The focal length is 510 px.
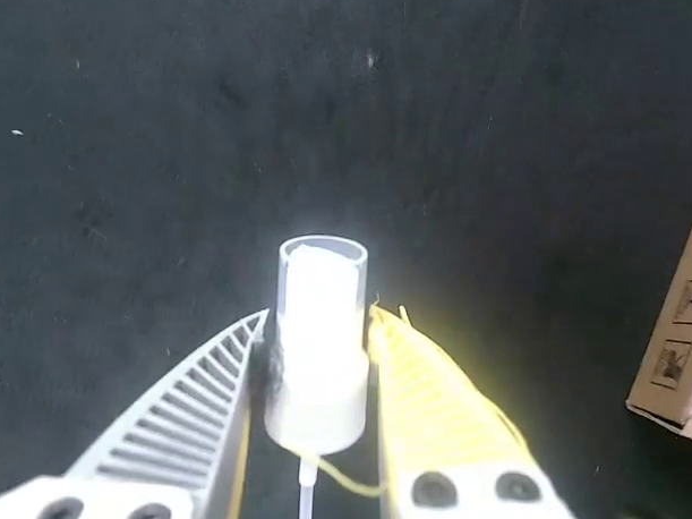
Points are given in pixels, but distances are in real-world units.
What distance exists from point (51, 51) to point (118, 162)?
82 mm

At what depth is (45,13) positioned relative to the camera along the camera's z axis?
0.993ft

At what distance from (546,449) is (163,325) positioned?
211mm

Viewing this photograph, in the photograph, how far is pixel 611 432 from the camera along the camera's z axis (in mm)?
264

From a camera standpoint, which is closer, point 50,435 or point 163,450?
point 163,450

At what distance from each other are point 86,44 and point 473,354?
0.929 feet

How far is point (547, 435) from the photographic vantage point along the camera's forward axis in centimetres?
26.6

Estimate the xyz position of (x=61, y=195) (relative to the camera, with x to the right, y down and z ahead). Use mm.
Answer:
(-163, -37, 293)

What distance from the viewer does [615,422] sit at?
0.866 ft

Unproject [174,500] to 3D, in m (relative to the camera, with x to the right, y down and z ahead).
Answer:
(-0.024, 0.033, 0.072)

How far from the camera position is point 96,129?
0.296m

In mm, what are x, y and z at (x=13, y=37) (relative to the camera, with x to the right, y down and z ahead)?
(-200, -133, 303)

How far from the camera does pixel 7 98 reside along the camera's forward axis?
30.0 cm

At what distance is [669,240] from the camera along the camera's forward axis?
0.266 metres

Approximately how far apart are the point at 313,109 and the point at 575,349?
0.619 ft

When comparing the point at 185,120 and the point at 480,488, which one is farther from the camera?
the point at 185,120

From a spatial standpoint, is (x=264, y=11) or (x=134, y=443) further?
(x=264, y=11)

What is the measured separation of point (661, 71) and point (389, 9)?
0.485ft

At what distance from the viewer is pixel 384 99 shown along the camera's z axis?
0.282 metres

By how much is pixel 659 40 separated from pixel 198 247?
27.0cm

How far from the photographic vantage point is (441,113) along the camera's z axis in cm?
27.9
